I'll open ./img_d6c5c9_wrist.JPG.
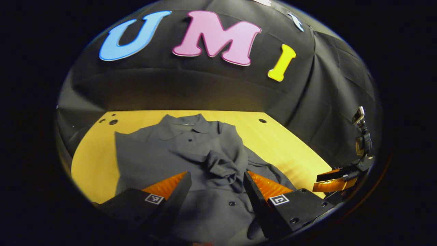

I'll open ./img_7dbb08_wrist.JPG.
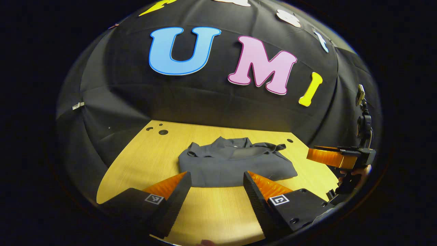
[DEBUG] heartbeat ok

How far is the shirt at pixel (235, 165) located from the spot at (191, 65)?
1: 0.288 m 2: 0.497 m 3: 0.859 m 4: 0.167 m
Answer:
2: 0.497 m
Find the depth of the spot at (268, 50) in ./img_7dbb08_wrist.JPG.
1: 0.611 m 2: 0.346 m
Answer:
2: 0.346 m
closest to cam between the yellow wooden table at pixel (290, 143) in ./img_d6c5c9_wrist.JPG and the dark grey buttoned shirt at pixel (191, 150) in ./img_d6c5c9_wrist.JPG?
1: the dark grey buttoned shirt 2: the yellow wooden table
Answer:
1: the dark grey buttoned shirt
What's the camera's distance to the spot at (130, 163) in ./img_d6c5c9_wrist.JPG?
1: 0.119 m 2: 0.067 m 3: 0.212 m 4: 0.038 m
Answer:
3: 0.212 m
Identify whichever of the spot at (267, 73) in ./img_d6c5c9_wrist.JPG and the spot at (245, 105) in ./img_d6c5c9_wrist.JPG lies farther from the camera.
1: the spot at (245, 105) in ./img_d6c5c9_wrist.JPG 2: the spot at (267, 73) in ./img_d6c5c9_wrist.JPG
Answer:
1: the spot at (245, 105) in ./img_d6c5c9_wrist.JPG
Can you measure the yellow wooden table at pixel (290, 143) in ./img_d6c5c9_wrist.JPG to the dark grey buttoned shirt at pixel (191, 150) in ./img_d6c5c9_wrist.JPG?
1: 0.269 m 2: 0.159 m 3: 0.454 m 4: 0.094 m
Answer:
3: 0.454 m
